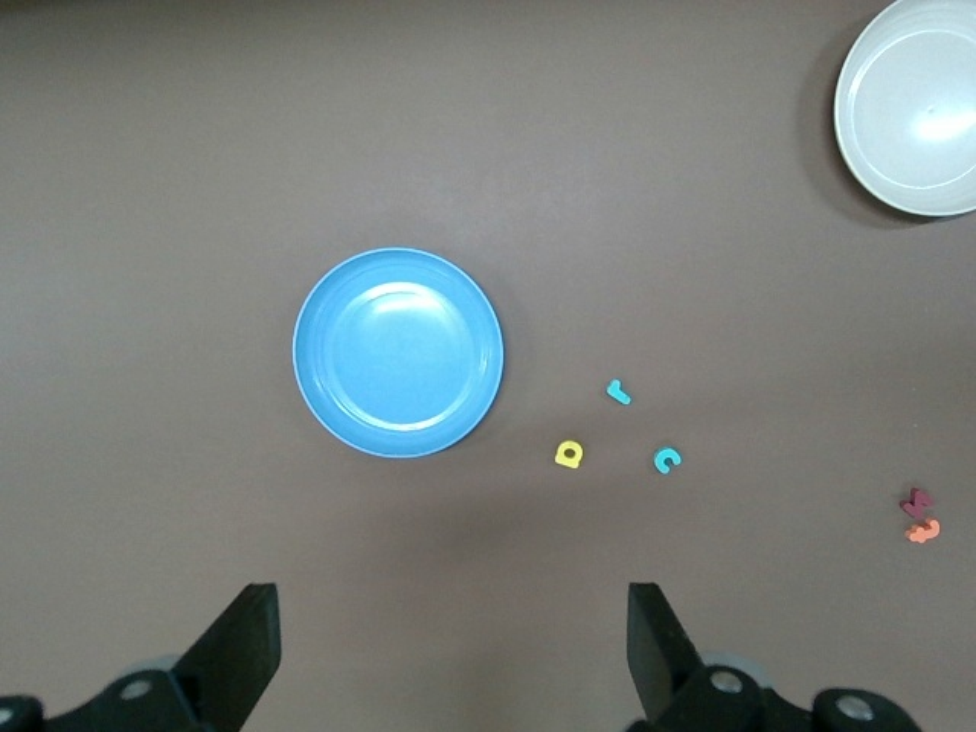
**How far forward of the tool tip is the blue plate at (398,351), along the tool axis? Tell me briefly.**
Around 41.4 cm forward.

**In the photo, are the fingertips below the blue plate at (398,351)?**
Yes.

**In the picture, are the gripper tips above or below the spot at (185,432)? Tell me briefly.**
In the picture, the gripper tips are below the spot at (185,432).

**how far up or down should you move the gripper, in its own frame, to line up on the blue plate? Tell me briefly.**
4.7 cm up in the tool frame.

